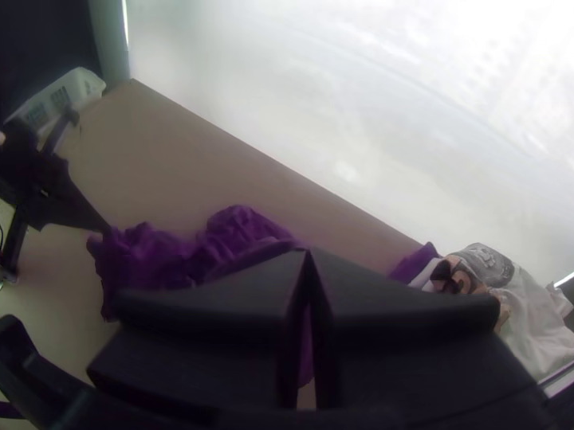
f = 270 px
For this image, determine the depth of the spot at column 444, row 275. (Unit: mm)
Roughly 318 millimeters
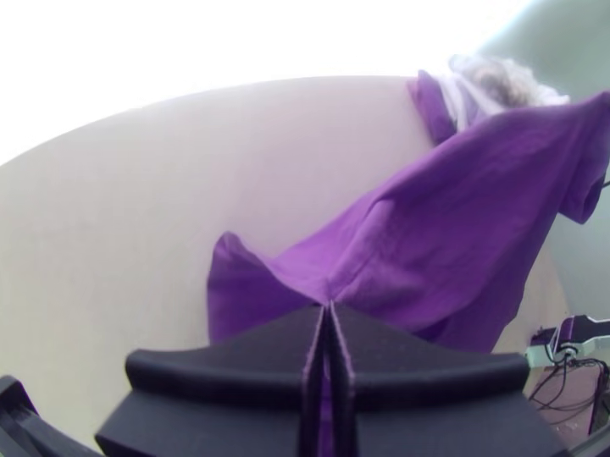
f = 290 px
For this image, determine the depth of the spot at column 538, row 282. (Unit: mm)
Roughly 513 millimeters
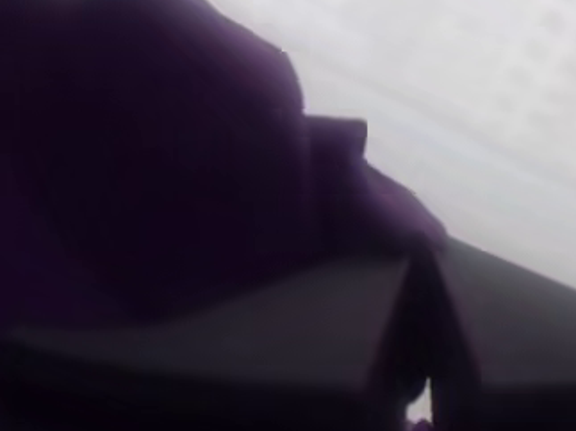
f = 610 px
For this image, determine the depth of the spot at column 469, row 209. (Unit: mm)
Roughly 750 millimeters
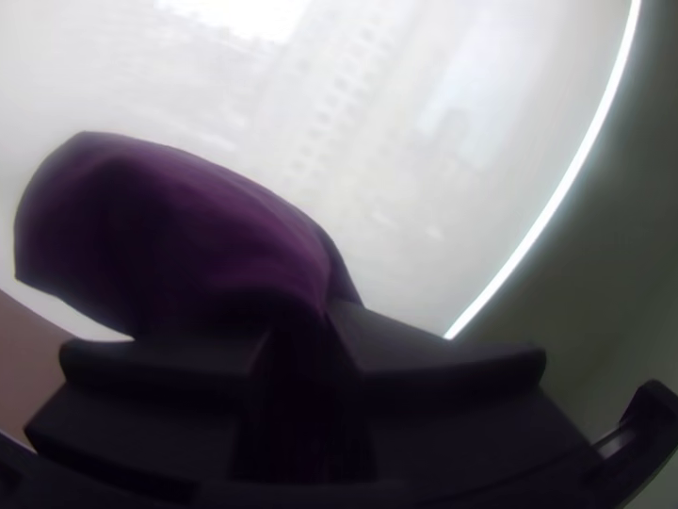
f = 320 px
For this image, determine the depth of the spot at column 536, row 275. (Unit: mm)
Roughly 576 millimeters
